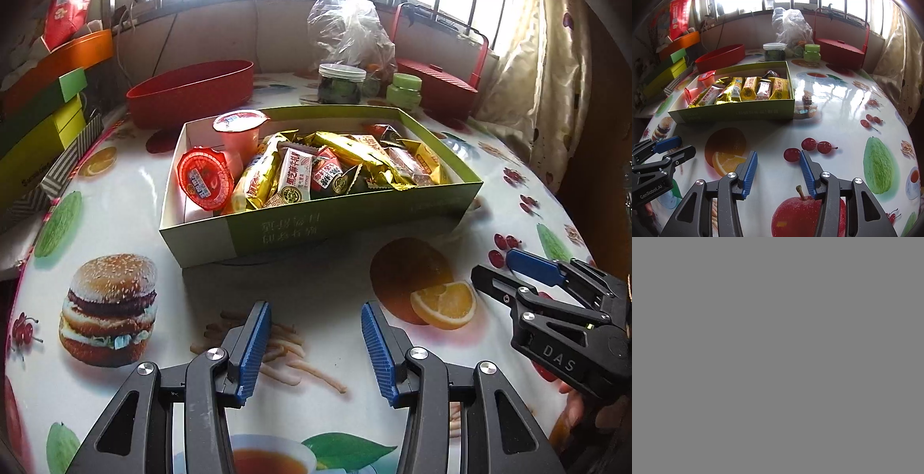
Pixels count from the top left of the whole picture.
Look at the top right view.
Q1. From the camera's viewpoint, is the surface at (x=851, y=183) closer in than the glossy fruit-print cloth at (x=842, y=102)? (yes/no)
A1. Yes

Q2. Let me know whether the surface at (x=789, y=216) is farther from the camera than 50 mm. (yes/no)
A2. Yes

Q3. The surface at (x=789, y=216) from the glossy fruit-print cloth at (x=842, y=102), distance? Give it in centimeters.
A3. 20.3 cm

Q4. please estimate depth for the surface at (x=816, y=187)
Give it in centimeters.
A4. 6.7 cm

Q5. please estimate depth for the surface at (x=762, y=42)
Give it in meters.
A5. 0.466 m

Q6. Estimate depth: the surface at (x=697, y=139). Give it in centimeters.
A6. 14.7 cm

